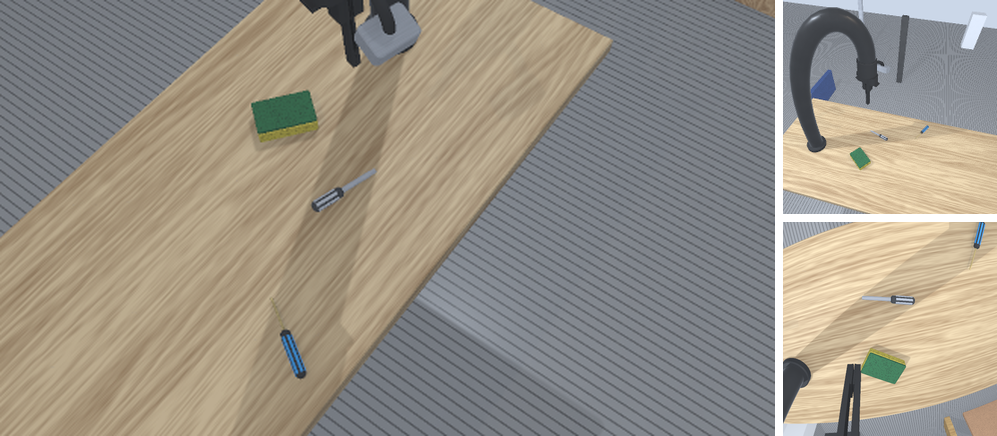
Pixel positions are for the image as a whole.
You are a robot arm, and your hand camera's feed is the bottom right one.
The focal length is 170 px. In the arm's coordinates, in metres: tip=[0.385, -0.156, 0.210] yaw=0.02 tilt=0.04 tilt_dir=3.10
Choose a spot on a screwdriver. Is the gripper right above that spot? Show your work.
Screwdriver: at (893, 299)
Where the gripper would land: (866, 304)
Gap right in the picture ~ 0.054 m
Gap up in the picture ~ 0.017 m
Picture right, in the arm's axes = (cos(yaw), sin(yaw)) = (cos(0.02), sin(0.02)) = (1.000, 0.020)
Picture up, in the arm's axes = (-sin(yaw), cos(yaw)) = (-0.020, 1.000)
Move = gap right * picture right + gap up * picture up = 0.054 * (1.000, 0.020) + 0.017 * (-0.020, 1.000) = (0.054, 0.018) m
New position = tip + move = (0.385, -0.156) + (0.054, 0.018) = (0.439, -0.138) m
Length of the move = sqrt(0.054**2 + 0.018**2) = 0.057 m
Lined up (within 0.02 m)? 0.057 >= 0.02, so no
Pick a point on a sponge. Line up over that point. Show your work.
Sponge: at (883, 366)
Where the gripper would land: (866, 304)
Gap right in the picture ~ 0.040 m
Gap up in the picture ~ -0.136 m
Picture right, in the arm's axes = (cos(yaw), sin(yaw)) = (cos(0.02), sin(0.02)) = (1.000, 0.020)
Picture up, in the arm's axes = (-sin(yaw), cos(yaw)) = (-0.020, 1.000)
Move = gap right * picture right + gap up * picture up = 0.040 * (1.000, 0.020) + (-0.136) * (-0.020, 1.000) = (0.043, -0.135) m
New position = tip + move = (0.385, -0.156) + (0.043, -0.135) = (0.428, -0.291) m
Length of the move = sqrt(0.043**2 + (-0.135)**2) = 0.142 m
Lined up to begin with (within 0.02 m)? 0.142 >= 0.02, so no
